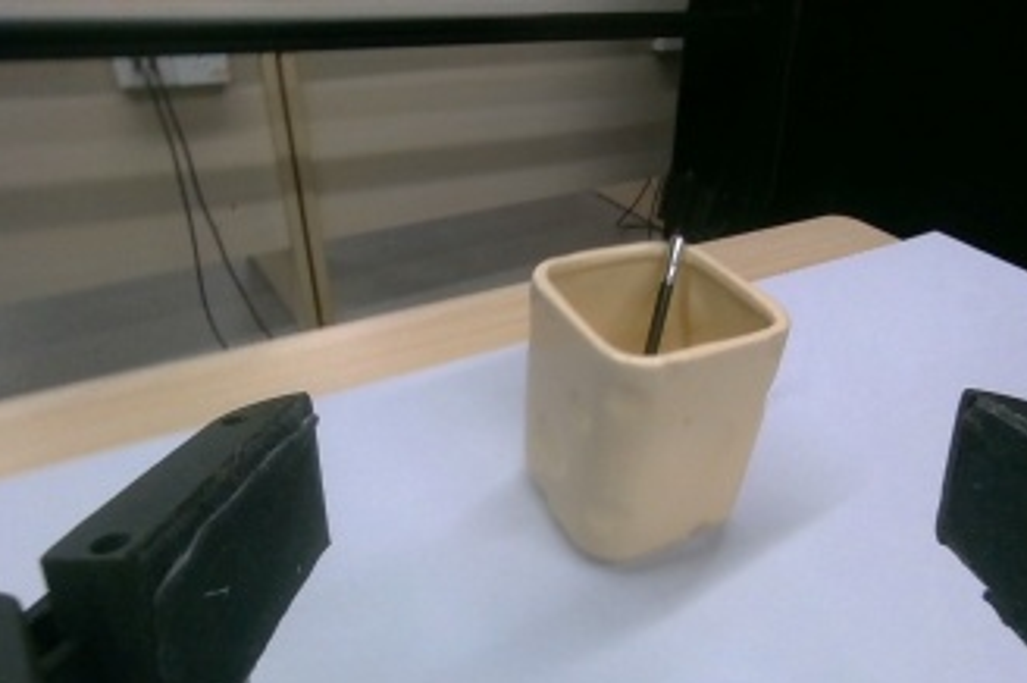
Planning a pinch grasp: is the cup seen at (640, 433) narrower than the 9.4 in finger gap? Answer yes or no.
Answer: Yes
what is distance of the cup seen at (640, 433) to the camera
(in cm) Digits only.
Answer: 24.2
